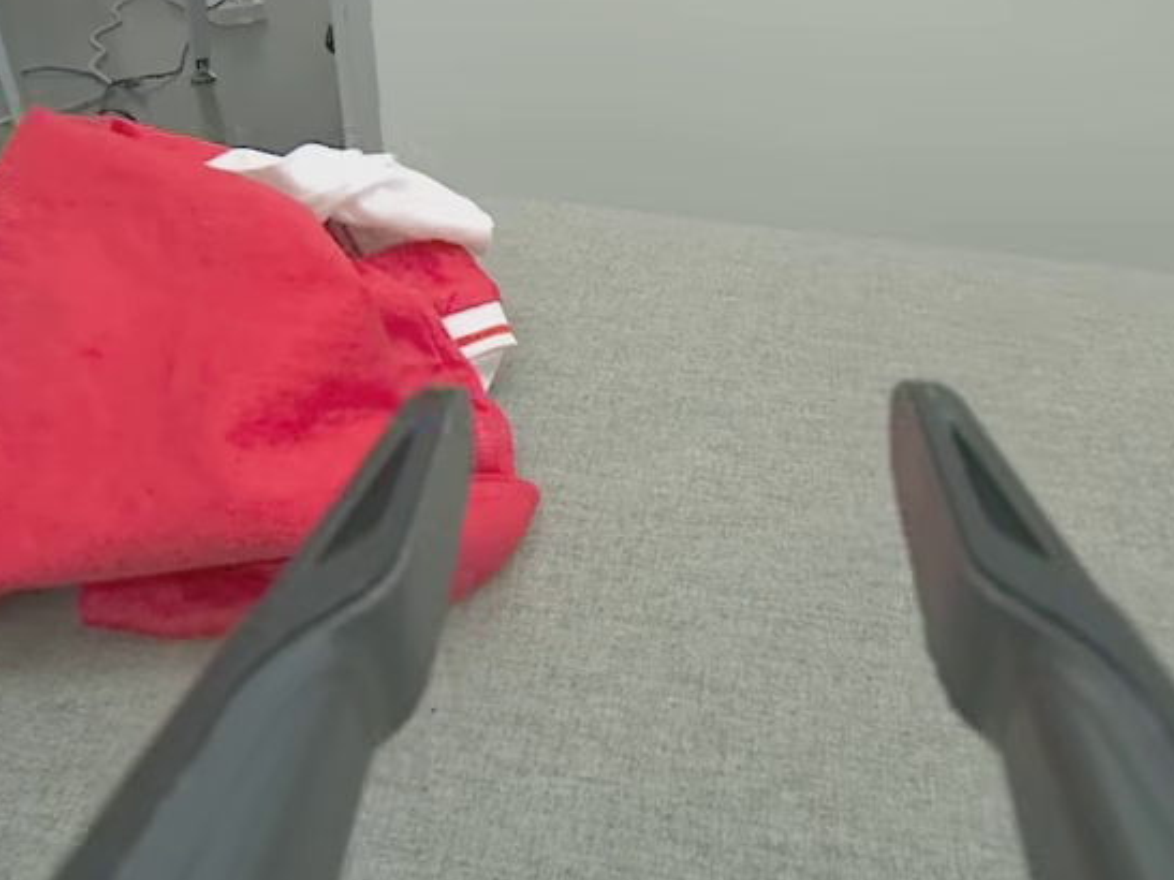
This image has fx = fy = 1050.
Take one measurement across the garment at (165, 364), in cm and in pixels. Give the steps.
True span ≈ 13.6 cm
Endpoints: (158, 634), (172, 136)
Apparent span = sqrt((172 - 158)^2 + (634 - 136)^2) = 498 px
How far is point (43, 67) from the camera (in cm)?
164.4
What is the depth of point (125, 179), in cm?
28.3
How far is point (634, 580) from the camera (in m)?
0.275
